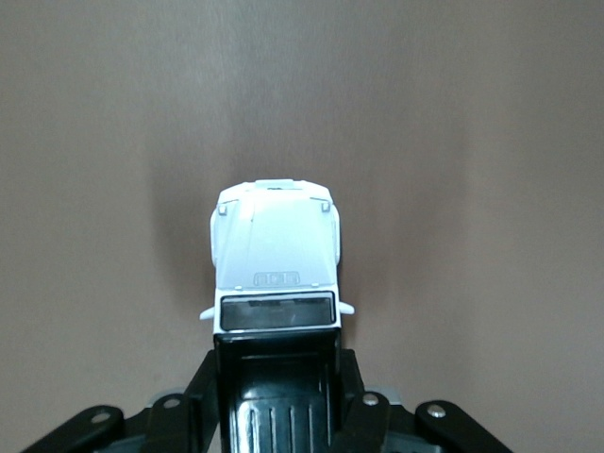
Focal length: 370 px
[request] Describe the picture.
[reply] A white toy vehicle with a dark windscreen is seen from above at a black robot gripper, over a plain greyish-brown surface.
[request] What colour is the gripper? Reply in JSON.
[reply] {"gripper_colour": "black"}
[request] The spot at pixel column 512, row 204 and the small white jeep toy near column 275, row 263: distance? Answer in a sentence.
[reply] Taking depth into account, the spot at pixel column 512, row 204 and the small white jeep toy near column 275, row 263 are 11.8 cm apart.
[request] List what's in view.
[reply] A toy vehicle, a gripper with screws, and a plain surface.
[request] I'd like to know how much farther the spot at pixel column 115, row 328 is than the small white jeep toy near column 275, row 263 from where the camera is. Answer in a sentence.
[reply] Subtracting the depth of the small white jeep toy near column 275, row 263 from that of the spot at pixel column 115, row 328 gives 2.9 cm.
